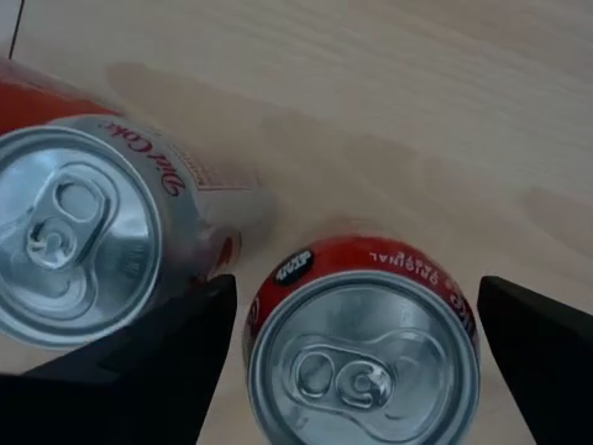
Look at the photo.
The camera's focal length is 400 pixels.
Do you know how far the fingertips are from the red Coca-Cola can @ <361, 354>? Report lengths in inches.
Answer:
0.8in
